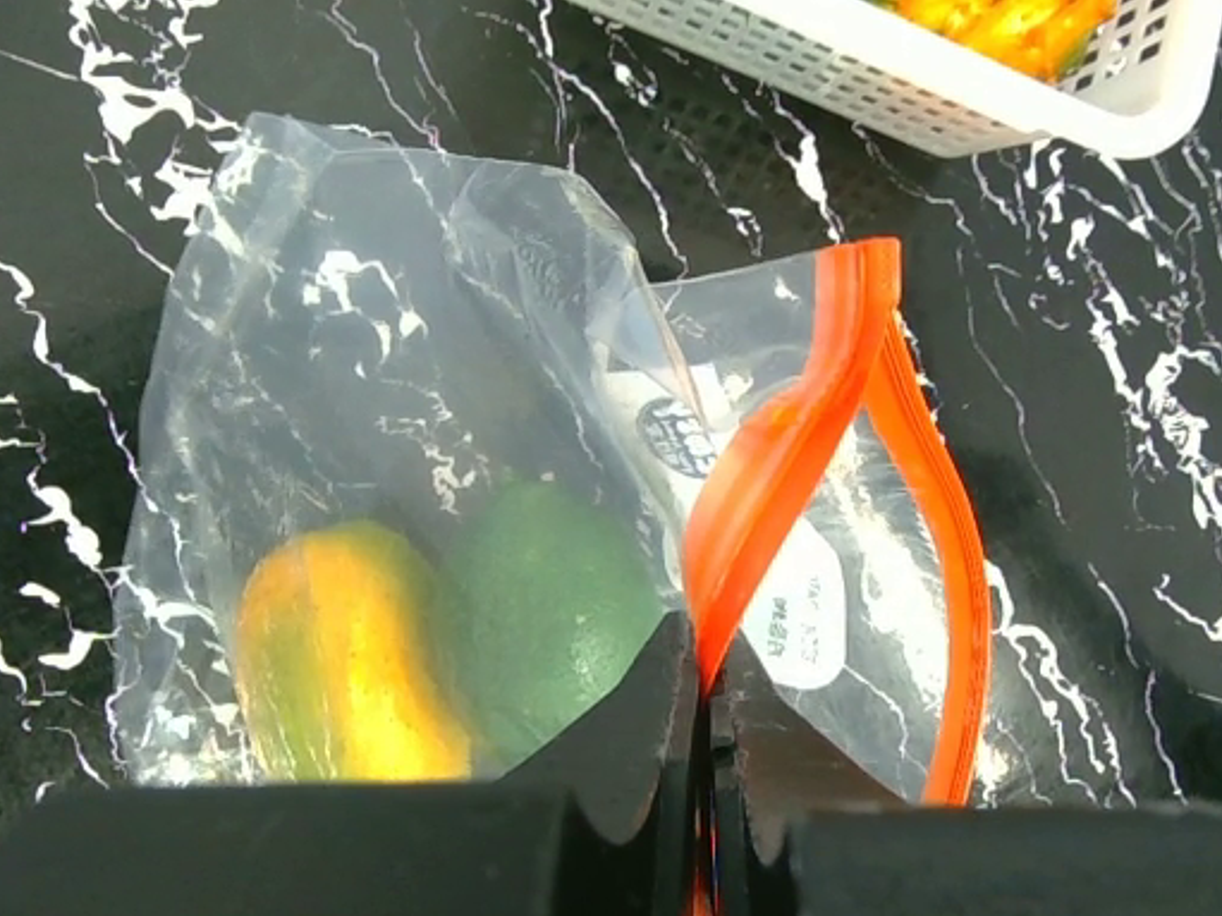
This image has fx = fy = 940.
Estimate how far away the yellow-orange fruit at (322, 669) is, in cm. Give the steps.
True size ≈ 6.8 cm
Edge pixels: (238, 690), (435, 643)
Size in pixels = √((435 - 238)² + (690 - 643)²) = 203 px
Depth = focal length × true size / size in pixels = 940 × 6.8 / 203 = 31.5 cm
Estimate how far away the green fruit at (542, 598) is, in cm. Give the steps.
True size ≈ 7.8 cm
Edge pixels: (457, 670), (624, 531)
Size in pixels = √((624 - 457)² + (670 - 531)²) = 217 px
Depth = focal length × true size / size in pixels = 940 × 7.8 / 217 = 33.8 cm
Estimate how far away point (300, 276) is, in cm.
32.7
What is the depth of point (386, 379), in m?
0.334
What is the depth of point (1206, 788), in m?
0.438
